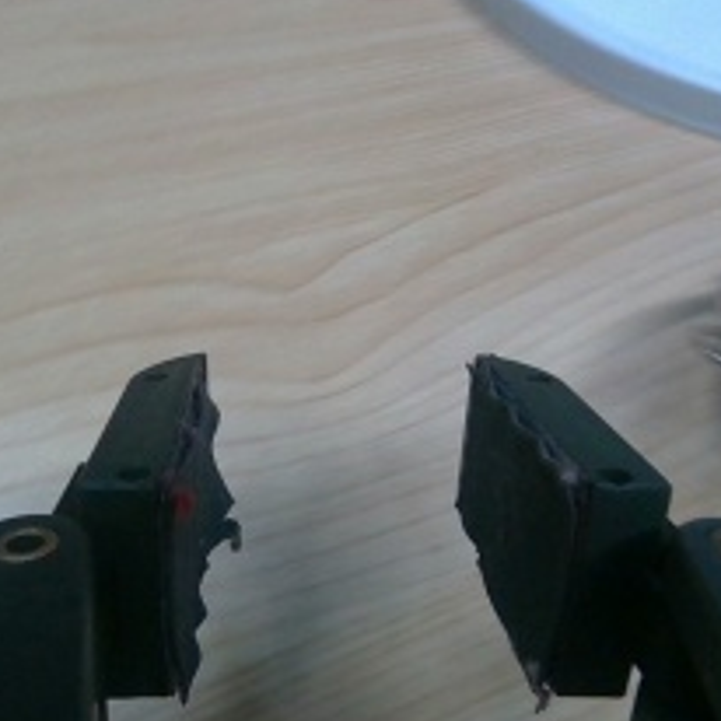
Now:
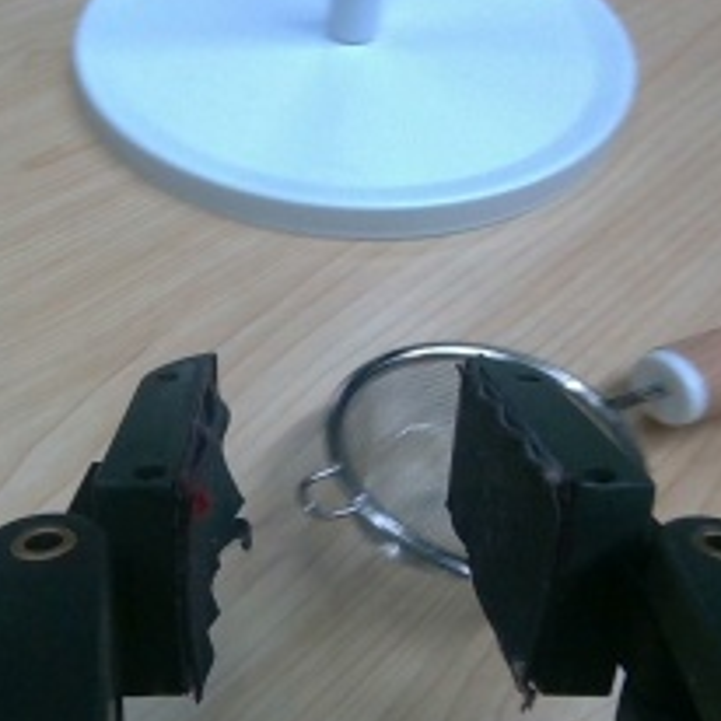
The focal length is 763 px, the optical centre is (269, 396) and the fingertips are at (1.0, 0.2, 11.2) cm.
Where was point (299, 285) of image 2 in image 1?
[664, 172]
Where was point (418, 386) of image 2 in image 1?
out of view
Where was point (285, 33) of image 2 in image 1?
out of view
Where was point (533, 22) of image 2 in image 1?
out of view
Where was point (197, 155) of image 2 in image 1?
[574, 10]
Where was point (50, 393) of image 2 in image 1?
[372, 209]
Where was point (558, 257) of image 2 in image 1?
out of view
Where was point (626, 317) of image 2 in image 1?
out of view
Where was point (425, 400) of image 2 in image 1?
out of view
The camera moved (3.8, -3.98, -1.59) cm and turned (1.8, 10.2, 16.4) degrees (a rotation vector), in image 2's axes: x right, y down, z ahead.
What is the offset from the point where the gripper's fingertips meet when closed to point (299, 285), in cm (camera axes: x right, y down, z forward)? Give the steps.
Match in image 1: (664, 172)
Lens distortion: small
Corrected for the turn = (664, 172) rotated by (-1.8, -10.2, -16.4) degrees = (435, 135)
Disparity in y = 135 - 285 = -150 px
Pixels from centre = 135 - 396 = -261 px
Depth = (focal length · move down - pixels from centre · move ahead) / disparity = (763 · (-3.98) - (-261) · (-1.59)) / (-150) = (-3036.74 - 414.99) / (-150) = -3451.73 / (-150) = 23.0 cm
Right of the camera = (x - centre x) · depth / focal length = (299 - 269) · 23.0 / 763 = 0.9 cm
Down from the camera = (y - centre y) · depth / focal length = (285 - 396) · 23.0 / 763 = -3.3 cm
Offset = (right, down, depth) - fingertips = (0.9, -3.3, 23.0) - (1.0, 0.2, 11.2) = (-0.1, -3.5, 11.8) cm
Between the fingers? no
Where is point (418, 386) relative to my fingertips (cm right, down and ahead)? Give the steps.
Match in image 1: out of view, so can't triangulate
Depth by eye ≈ 19.3 cm
Right of the camera = (x - centre x) · depth / focal length = (418 - 269) · 19.3 / 763 = 3.8 cm
Down from the camera = (y - centre y) · depth / focal length = (386 - 396) · 19.3 / 763 = -0.3 cm
Offset = (right, down, depth) - fingertips = (3.8, -0.3, 19.3) - (1.0, 0.2, 11.2) = (2.8, -0.5, 8.1) cm
Between the fingers? no
